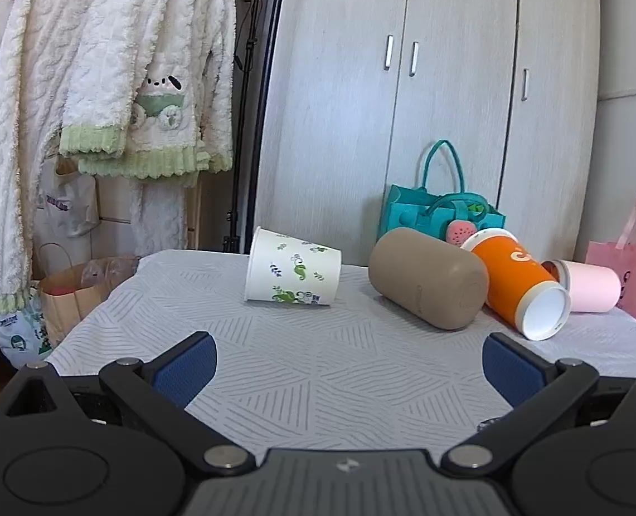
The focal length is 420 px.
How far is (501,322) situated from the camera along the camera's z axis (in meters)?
0.39

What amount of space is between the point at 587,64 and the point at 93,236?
5.566ft

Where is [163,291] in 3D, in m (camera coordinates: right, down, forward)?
(-0.141, 0.032, 0.363)

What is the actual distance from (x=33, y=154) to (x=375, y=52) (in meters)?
0.87

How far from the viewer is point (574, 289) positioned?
411mm

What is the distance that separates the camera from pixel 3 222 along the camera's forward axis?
655mm

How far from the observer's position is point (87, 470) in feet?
0.17

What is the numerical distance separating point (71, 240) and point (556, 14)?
1.71 m

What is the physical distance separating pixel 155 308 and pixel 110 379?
0.26m

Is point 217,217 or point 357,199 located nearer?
point 357,199

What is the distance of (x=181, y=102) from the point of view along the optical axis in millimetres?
720

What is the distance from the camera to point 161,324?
1.012 ft

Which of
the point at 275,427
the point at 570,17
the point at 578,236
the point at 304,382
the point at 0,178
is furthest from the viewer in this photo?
the point at 578,236

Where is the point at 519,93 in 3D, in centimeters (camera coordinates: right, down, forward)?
(58.1, -47.7, 104.3)

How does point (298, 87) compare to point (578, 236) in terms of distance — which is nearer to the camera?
point (298, 87)

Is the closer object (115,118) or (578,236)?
(115,118)

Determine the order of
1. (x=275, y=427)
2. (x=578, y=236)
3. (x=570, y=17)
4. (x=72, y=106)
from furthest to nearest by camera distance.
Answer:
(x=578, y=236)
(x=570, y=17)
(x=72, y=106)
(x=275, y=427)

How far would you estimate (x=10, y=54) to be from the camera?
1.903ft

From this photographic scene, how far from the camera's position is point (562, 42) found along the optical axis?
1.00 meters

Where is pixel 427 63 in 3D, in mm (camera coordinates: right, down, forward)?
(289, -524, 1006)

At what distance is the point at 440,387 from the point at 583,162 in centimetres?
121.3

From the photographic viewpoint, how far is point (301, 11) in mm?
946

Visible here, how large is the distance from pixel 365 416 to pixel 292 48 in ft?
3.21
